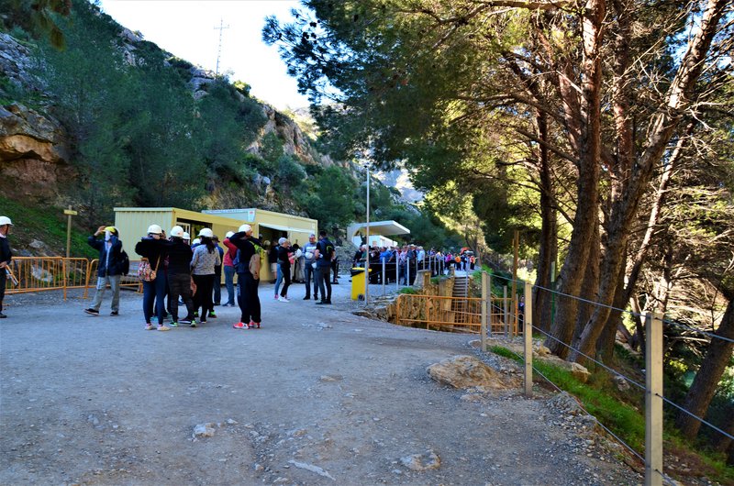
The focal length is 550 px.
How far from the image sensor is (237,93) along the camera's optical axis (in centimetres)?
5181

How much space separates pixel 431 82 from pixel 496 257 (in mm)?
56673

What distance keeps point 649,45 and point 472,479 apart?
34.8 feet

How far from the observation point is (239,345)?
813 centimetres

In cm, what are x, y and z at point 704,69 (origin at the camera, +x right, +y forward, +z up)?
(580, 949, 299)

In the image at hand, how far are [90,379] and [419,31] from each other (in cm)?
693

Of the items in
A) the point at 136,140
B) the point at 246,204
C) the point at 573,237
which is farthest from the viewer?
the point at 246,204

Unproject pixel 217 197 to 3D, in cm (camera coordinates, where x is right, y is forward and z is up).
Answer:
(-1004, 3712, 306)

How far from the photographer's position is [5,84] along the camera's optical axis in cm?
2323

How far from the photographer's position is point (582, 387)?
797 centimetres

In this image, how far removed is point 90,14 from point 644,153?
24581 mm

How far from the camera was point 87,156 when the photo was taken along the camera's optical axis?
21188mm

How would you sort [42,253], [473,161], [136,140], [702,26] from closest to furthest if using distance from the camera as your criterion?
[702,26] < [473,161] < [42,253] < [136,140]

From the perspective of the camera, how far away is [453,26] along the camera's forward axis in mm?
9234

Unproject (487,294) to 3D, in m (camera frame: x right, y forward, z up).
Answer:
(1.96, 8.94, -0.84)

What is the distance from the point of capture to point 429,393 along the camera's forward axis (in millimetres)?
5848

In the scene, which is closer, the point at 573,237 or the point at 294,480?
the point at 294,480

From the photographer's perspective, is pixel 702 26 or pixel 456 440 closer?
pixel 456 440

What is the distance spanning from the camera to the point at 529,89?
507 inches

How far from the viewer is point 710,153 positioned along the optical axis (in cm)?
1221

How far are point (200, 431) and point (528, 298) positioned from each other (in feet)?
11.9

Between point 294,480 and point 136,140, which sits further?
point 136,140

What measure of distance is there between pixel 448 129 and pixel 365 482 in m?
9.98
